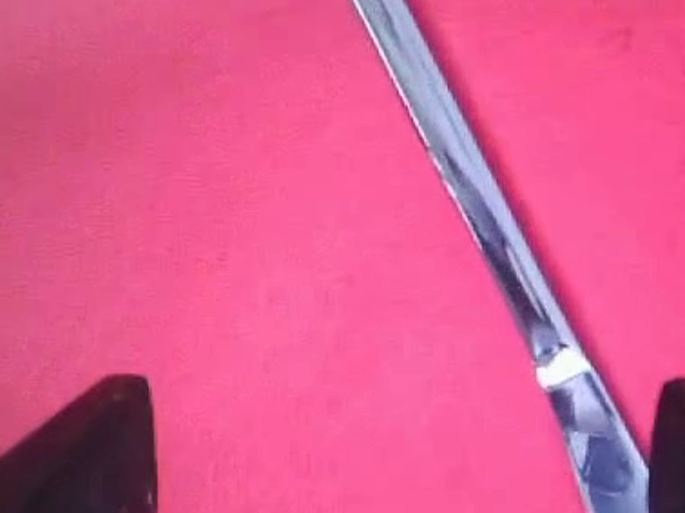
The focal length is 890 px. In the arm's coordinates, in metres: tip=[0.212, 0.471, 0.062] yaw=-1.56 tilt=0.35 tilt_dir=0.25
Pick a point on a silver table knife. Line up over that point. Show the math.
Silver table knife: pixel (607, 459)
Spot straight below the gripper: (420, 334)
Error right in the image: about 0.040 m
Error up in the image: about -0.024 m
Image right, in the arm's axes = (cos(yaw), sin(yaw)) = (cos(-1.56), sin(-1.56)) = (0.011, -1.000)
Image up, in the arm's axes = (-sin(yaw), cos(yaw)) = (1.000, 0.011)
Move = error right * image right + error up * image up = 0.040 * (0.011, -1.000) + (-0.024) * (1.000, 0.011) = (-0.024, -0.040) m
New position = tip + move = (0.212, 0.471) + (-0.024, -0.040) = (0.188, 0.431) m
Length of the move = sqrt((-0.024)^2 + (-0.040)^2) = 0.047 m
Lined up already (within 0.02 m)? 0.047 >= 0.02, so no
